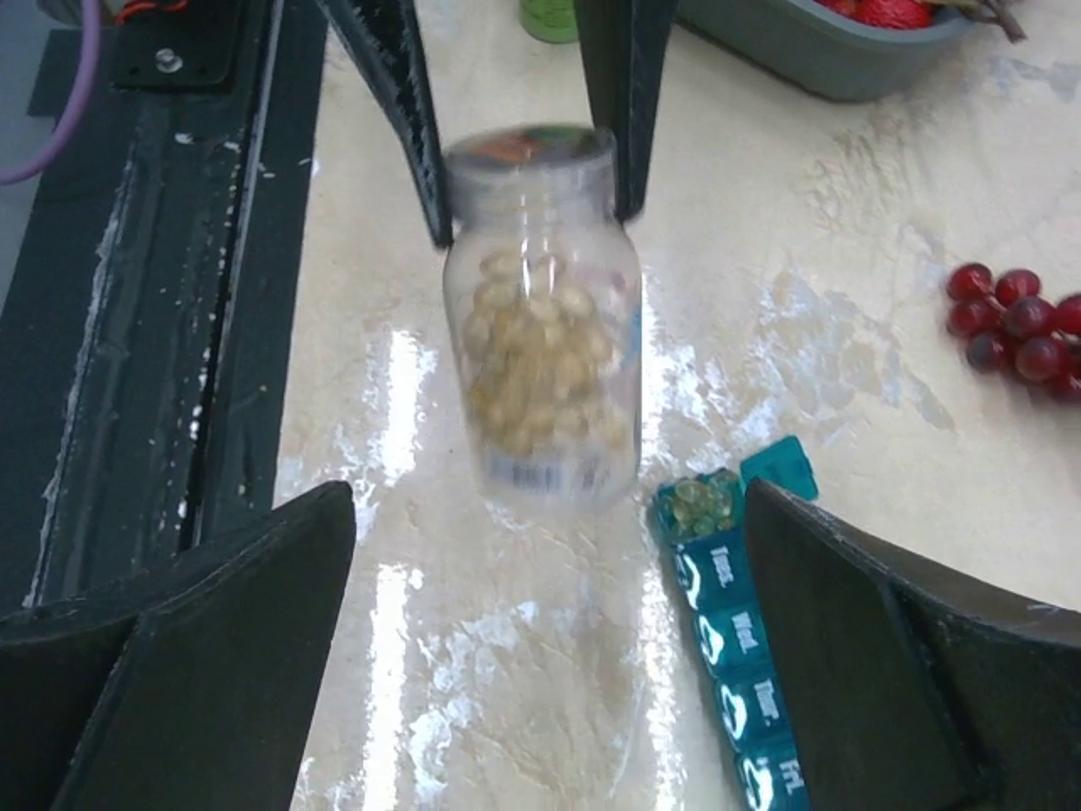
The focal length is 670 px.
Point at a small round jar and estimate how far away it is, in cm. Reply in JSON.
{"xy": [543, 274], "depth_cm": 14.6}
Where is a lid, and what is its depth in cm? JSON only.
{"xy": [534, 159], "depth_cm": 13.9}
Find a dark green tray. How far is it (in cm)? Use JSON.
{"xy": [841, 59], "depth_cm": 35.5}
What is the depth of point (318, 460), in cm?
32.6
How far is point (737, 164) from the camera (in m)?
0.381
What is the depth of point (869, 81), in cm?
36.7
